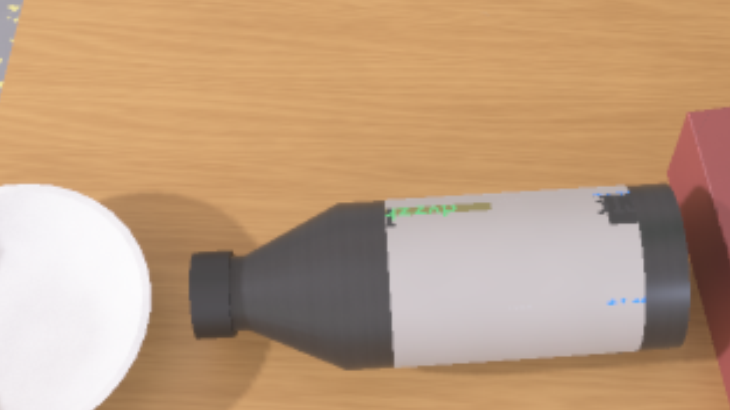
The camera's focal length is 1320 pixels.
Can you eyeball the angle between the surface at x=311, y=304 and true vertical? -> 47°
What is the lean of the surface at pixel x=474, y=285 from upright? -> 62°
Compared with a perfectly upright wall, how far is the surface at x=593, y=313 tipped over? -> 37°
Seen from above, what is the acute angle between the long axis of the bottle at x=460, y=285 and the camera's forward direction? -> 88°
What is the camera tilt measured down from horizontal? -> 64°
